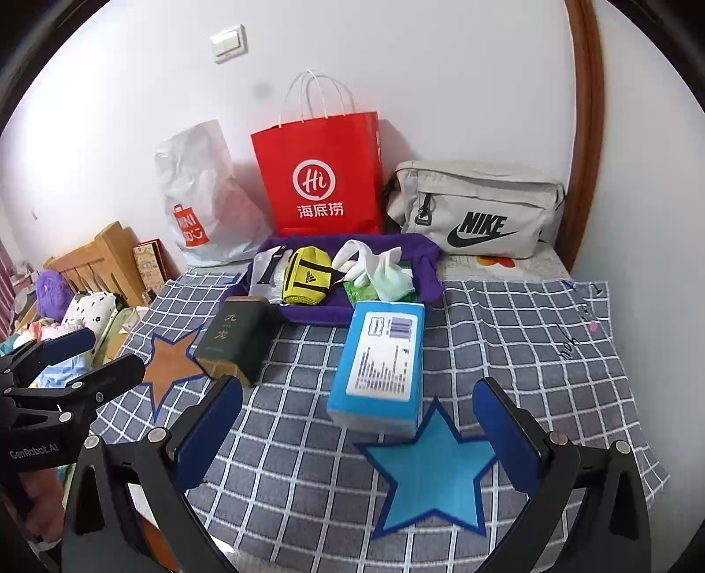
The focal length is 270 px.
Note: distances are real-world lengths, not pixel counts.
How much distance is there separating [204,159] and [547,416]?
68.0cm

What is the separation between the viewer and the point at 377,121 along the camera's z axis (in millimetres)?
456

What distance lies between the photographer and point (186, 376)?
1.163 feet

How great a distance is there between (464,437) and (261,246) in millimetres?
515

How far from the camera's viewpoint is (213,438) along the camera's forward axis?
7.8 centimetres

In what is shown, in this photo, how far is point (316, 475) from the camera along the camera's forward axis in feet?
0.80

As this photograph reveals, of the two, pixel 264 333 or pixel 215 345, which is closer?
pixel 215 345

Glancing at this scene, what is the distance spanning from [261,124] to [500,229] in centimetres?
56.3

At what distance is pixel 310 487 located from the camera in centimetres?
23.4

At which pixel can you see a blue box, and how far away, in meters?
(379, 362), 0.284 meters

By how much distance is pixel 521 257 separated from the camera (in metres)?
0.48

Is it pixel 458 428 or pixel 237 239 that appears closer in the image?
pixel 458 428

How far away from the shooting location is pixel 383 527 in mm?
195

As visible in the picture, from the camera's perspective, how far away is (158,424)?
28.8 centimetres

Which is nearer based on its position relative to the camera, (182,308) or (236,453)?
(236,453)

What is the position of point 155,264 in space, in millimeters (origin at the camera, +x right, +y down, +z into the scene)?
(-727, -129, 774)

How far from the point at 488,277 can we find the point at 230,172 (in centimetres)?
55.3

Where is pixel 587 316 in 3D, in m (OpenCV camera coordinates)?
(0.397, 0.028, 0.345)
